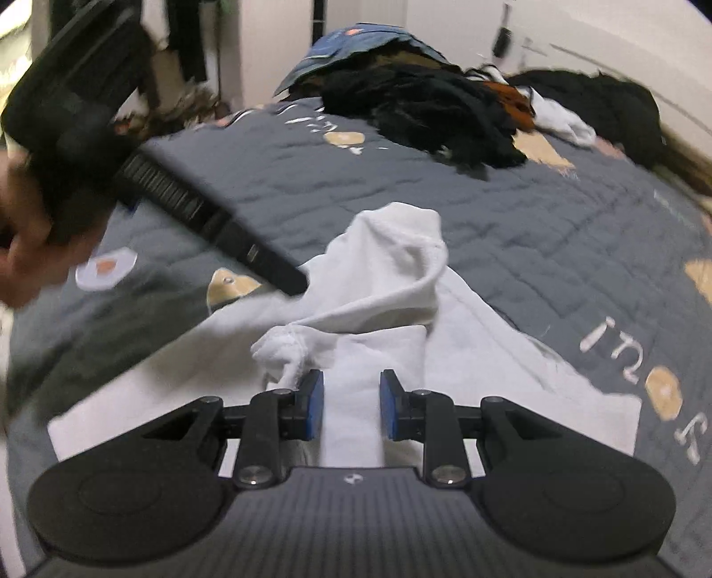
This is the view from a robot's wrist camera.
| the point at <407, 156> depth estimate | 17.8 in |
| the point at <295, 561> depth estimate | 1.5 in |
| the point at <224, 163> depth estimate | 16.4 in |
| the point at <551, 172> depth estimate | 19.7 in |
| the point at <436, 399> depth estimate | 3.6 in |
| the point at <441, 152> depth estimate | 17.9 in |
| distance between the point at <556, 206> and the point at <436, 399> | 17.7 in |
